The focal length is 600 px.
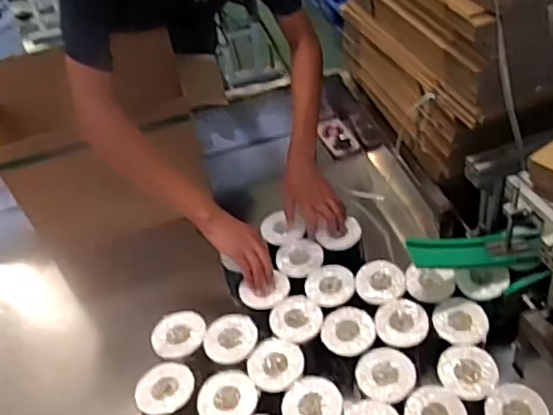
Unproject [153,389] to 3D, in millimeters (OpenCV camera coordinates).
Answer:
(-197, 293, 1005)

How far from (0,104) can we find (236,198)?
2.184 feet

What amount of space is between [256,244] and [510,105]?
20.26 inches

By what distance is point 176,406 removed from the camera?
3.265 feet

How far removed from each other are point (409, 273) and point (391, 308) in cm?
8.6

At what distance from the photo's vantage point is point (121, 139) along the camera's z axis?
107.9 centimetres

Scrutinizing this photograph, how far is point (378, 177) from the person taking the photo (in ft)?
4.754

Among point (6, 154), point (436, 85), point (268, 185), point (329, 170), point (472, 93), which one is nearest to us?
point (472, 93)

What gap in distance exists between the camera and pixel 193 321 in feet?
3.575

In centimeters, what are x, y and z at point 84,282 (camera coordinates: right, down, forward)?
(-49.7, 19.2, 161.7)

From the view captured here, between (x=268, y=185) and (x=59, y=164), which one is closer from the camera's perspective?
(x=59, y=164)

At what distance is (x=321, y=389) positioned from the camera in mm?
964

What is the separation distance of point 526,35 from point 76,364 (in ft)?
3.475

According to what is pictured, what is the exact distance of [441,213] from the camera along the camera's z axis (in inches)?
44.65

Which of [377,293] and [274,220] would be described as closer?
[377,293]

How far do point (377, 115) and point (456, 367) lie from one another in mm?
649

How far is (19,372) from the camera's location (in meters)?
1.282

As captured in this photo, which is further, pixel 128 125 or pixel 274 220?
pixel 274 220

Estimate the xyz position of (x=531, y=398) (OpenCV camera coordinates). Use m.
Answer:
(0.395, 0.294, 0.910)

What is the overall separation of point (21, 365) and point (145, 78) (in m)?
0.647

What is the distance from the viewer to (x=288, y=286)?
1.116m

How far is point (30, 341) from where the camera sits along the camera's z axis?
1.293 m

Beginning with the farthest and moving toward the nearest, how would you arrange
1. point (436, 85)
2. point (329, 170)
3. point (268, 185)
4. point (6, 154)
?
point (268, 185), point (329, 170), point (6, 154), point (436, 85)
